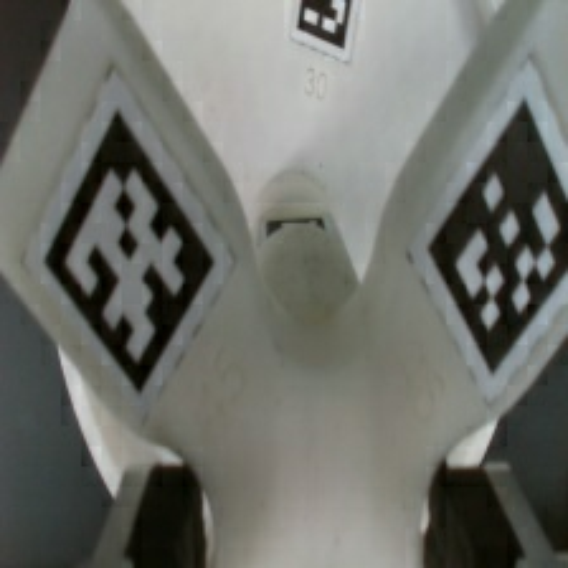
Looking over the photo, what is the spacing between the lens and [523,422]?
20.0cm

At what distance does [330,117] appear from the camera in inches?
6.60

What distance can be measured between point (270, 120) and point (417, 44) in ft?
0.204

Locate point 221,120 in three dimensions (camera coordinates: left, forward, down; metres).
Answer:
(0.028, 0.168, -0.037)

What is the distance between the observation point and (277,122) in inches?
6.60

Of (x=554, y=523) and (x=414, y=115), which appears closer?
(x=414, y=115)

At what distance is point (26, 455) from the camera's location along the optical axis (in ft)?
0.641

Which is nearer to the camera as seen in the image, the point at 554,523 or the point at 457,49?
the point at 457,49

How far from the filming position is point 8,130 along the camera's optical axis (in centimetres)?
16.8

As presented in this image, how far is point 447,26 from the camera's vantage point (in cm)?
16.2

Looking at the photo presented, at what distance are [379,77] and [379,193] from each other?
27 mm

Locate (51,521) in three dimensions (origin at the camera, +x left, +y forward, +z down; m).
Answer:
(0.119, 0.202, 0.068)

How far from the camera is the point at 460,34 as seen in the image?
16.2cm

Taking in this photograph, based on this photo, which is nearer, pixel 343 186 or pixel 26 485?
pixel 343 186

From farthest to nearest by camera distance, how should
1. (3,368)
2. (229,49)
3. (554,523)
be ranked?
(554,523) → (3,368) → (229,49)

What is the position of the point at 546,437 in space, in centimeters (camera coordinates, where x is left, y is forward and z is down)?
(-13.0, 20.2, 4.5)

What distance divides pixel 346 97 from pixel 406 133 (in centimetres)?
2.7

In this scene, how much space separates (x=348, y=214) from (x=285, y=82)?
4.2 centimetres

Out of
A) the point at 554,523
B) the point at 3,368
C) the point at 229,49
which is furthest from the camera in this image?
the point at 554,523

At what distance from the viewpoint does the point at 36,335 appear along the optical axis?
184 mm

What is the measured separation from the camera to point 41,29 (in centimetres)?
16.1

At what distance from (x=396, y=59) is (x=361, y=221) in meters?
0.040
